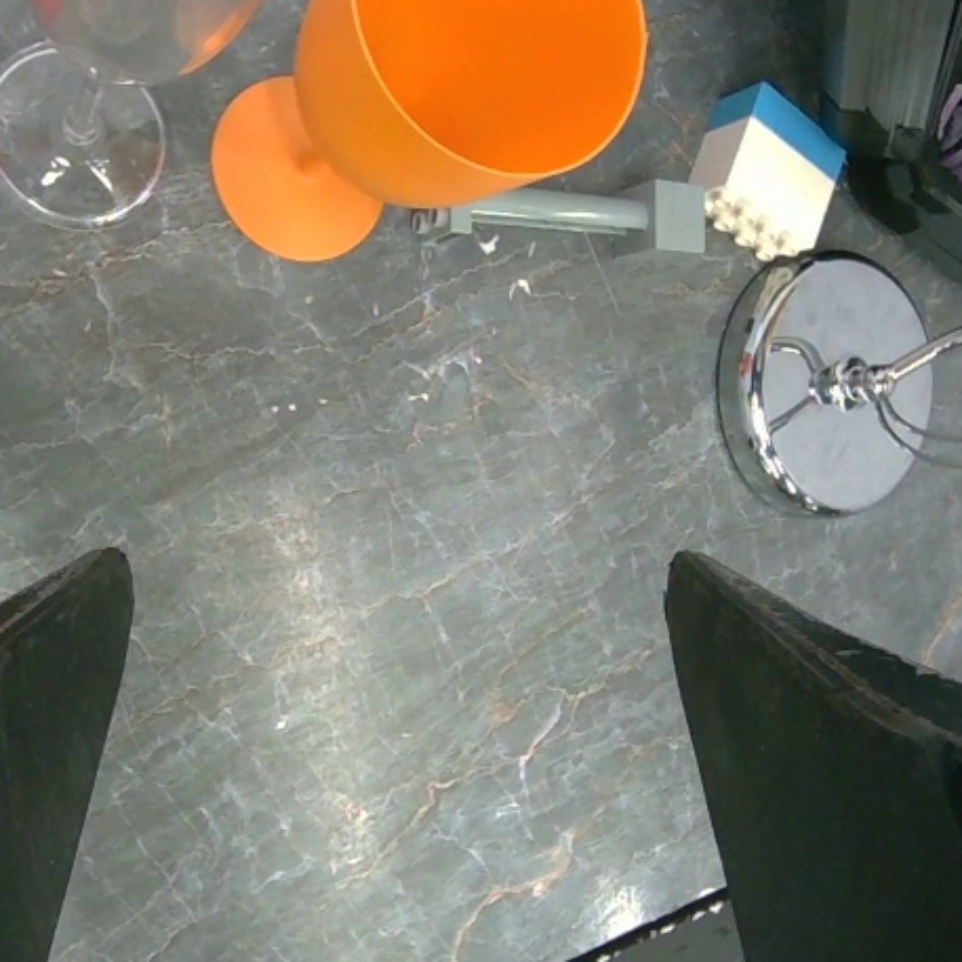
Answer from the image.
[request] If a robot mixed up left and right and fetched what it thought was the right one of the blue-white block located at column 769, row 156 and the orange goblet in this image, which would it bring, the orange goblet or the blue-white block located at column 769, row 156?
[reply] the orange goblet
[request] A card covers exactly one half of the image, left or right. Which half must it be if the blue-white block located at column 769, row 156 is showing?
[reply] left
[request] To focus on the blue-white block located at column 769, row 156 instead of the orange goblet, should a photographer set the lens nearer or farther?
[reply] farther
